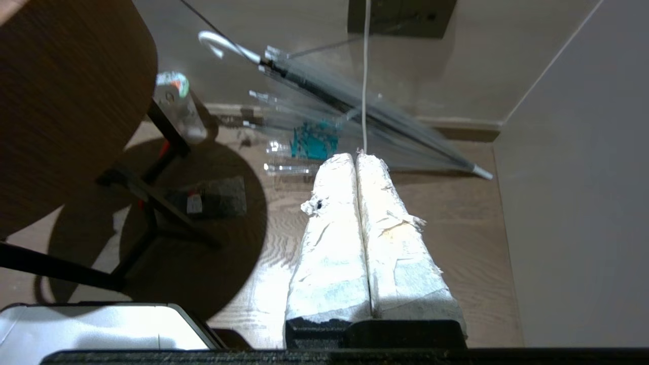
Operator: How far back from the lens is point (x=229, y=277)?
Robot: It's about 29.2 inches away.
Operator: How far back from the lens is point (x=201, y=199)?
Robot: It's about 32.7 inches away.
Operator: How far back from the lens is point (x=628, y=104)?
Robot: It's about 18.3 inches away.
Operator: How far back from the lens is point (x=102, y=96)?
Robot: It's about 12.8 inches away.
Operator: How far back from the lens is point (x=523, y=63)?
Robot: It's about 26.1 inches away.
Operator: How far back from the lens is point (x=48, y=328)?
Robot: It's about 18.0 inches away.
